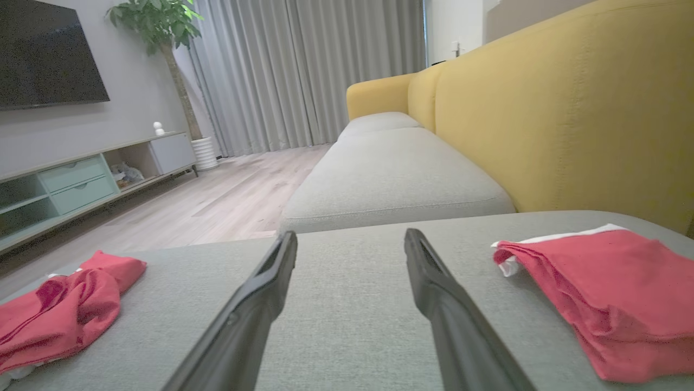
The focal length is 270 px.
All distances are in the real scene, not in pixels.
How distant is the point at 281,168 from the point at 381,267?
2.536 metres

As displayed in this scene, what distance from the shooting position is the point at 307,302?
0.911 feet

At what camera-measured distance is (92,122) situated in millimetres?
2157

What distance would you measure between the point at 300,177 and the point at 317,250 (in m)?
1.947

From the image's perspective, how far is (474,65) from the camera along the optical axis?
0.863 metres

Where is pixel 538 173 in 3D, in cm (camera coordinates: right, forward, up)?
(38.4, 53.0, 8.8)

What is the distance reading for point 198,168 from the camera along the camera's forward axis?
3.114m

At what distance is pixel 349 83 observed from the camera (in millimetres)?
3331

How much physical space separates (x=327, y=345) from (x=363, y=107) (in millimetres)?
2741

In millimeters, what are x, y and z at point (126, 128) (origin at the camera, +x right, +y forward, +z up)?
(-2090, 2455, 832)

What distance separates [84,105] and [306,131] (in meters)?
2.227

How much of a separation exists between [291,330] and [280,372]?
40mm

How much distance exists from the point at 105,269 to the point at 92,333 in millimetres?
100

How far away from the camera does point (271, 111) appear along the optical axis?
3559 millimetres

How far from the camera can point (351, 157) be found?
3.104 ft

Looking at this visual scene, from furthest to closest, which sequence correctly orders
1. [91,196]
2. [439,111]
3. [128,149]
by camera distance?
1. [128,149]
2. [91,196]
3. [439,111]

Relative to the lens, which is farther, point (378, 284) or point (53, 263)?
point (53, 263)

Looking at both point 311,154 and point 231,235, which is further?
point 311,154

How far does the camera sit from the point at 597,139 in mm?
442

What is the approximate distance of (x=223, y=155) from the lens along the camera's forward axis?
12.696 ft

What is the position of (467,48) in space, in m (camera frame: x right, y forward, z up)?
(0.791, 1.740, 1.116)

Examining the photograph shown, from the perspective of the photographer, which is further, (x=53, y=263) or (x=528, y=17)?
(x=53, y=263)

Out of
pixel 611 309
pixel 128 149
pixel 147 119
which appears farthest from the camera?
pixel 147 119
